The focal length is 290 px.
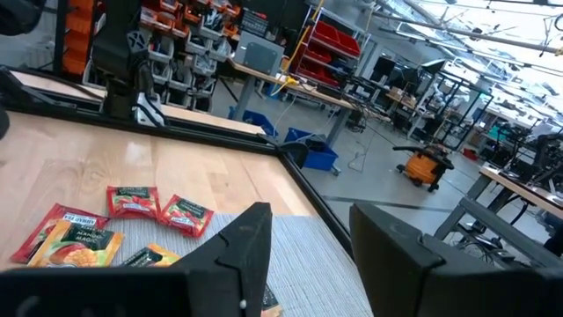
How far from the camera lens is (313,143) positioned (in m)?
3.06

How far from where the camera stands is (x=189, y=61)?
198.3 centimetres

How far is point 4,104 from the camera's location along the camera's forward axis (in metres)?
0.45

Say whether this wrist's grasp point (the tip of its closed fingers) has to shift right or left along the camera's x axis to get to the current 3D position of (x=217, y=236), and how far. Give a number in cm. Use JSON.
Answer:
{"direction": "left", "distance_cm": 2.7}

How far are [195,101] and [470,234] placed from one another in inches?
95.33

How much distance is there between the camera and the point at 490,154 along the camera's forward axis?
14.783ft

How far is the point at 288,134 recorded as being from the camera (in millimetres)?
3128

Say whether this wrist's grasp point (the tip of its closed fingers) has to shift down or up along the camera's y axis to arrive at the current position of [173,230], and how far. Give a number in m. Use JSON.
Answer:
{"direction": "down", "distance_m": 0.074}

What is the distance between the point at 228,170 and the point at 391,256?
1.688 feet

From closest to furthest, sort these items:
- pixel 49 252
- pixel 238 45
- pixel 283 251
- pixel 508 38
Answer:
pixel 49 252 → pixel 283 251 → pixel 238 45 → pixel 508 38

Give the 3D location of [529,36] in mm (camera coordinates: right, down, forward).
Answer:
(3631, -1822, 4168)

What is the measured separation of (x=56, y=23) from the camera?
6.883 feet

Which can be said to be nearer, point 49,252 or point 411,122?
point 49,252

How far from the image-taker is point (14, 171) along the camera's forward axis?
353 mm

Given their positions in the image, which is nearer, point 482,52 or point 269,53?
point 269,53

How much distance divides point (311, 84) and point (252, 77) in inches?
23.53

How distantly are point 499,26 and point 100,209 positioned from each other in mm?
5774

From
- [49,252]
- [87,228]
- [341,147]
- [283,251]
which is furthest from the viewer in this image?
[341,147]

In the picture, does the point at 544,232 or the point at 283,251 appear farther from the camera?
the point at 544,232

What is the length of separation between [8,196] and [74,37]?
2.49 meters

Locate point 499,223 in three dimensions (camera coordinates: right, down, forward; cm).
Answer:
(158.4, 46.2, 206.7)

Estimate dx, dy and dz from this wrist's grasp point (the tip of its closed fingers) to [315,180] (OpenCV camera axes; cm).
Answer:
(29.7, 17.2, 261.1)

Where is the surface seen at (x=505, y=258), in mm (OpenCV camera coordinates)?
(1720, 761, 2181)

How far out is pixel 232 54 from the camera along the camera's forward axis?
216.5 centimetres

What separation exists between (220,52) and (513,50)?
4792 mm

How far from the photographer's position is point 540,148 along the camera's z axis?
237.1 cm

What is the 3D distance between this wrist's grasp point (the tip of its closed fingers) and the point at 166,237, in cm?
30.7
